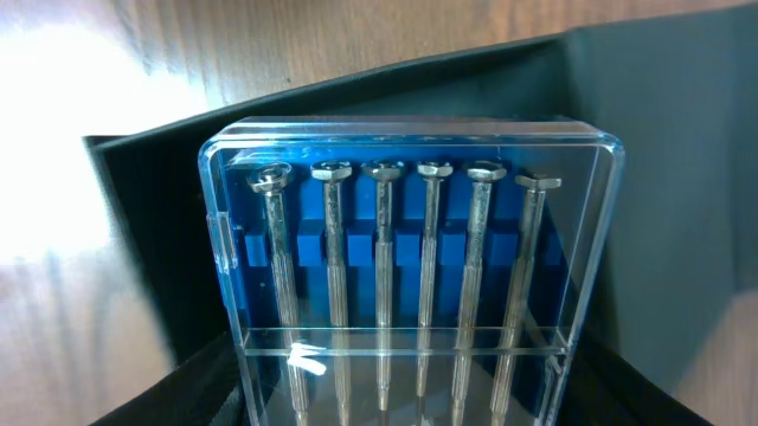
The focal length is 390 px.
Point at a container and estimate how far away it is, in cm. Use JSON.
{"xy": [351, 361], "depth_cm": 8.3}
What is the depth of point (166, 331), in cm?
15.3
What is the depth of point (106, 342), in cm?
21.7
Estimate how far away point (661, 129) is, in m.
0.252
